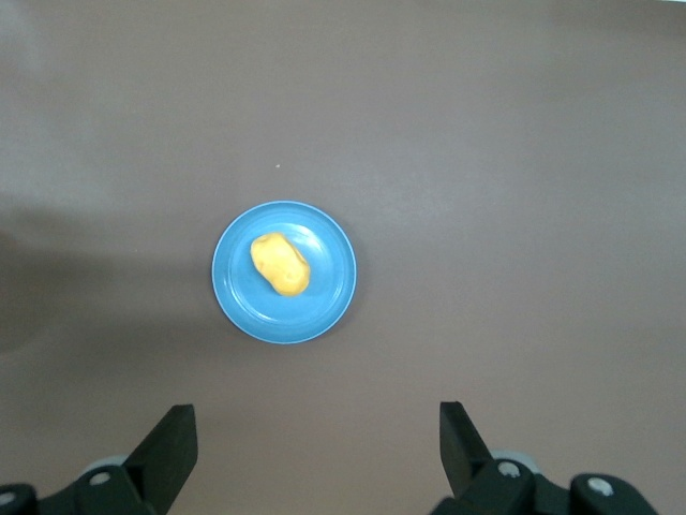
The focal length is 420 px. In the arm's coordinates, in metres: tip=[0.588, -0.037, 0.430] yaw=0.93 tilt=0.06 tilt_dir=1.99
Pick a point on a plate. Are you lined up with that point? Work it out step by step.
Plate: pixel (272, 317)
Spot straight below the gripper: (326, 282)
Offset right in the picture ~ -0.076 m
Offset up in the picture ~ -0.047 m
Picture right, in the arm's axes = (cos(yaw), sin(yaw)) = (cos(0.93), sin(0.93)) = (0.598, 0.802)
Picture up, in the arm's axes = (-sin(yaw), cos(yaw)) = (-0.802, 0.598)
Move = offset right * picture right + offset up * picture up = -0.076 * (0.598, 0.802) + (-0.047) * (-0.802, 0.598) = (-0.008, -0.089) m
New position = tip + move = (0.588, -0.037) + (-0.008, -0.089) = (0.580, -0.126) m
Length of the move = sqrt((-0.008)**2 + (-0.089)**2) = 0.089 m
Lined up (within 0.02 m)? 0.089 >= 0.02, so no
